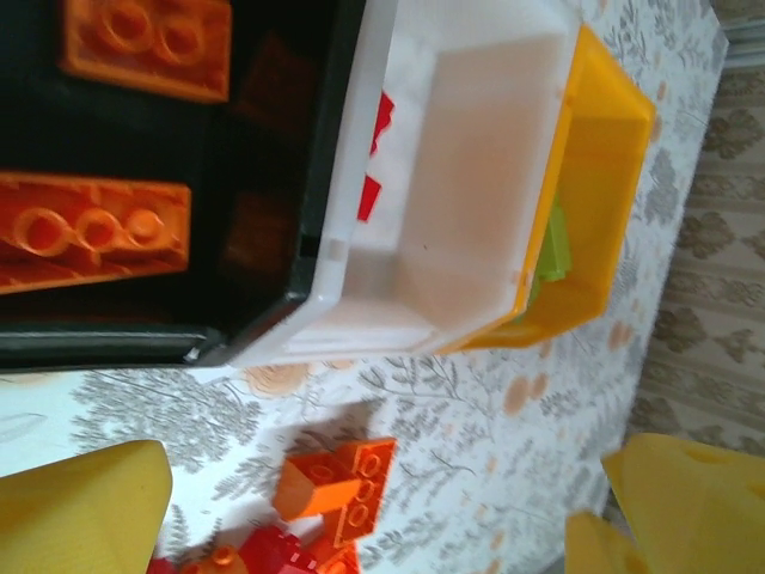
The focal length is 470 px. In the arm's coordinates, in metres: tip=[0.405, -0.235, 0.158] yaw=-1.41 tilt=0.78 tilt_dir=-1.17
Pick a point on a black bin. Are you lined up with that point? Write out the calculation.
Black bin: pixel (120, 347)
Spot straight below the gripper: (204, 337)
Error right in the image: about -0.025 m
Error up in the image: about 0.002 m
Image right, in the arm's axes = (cos(yaw), sin(yaw)) = (cos(-1.41), sin(-1.41)) = (0.160, -0.987)
Image up, in the arm's axes = (-sin(yaw), cos(yaw)) = (0.987, 0.160)
Move = error right * image right + error up * image up = -0.025 * (0.160, -0.987) + 0.002 * (0.987, 0.160) = (-0.002, 0.025) m
Goal = tip + move = (0.405, -0.235) + (-0.002, 0.025) = (0.403, -0.210) m
Length of the move = sqrt((-0.002)^2 + 0.025^2) = 0.025 m
Lined up (within 0.02 m)? 0.025 >= 0.02, so no
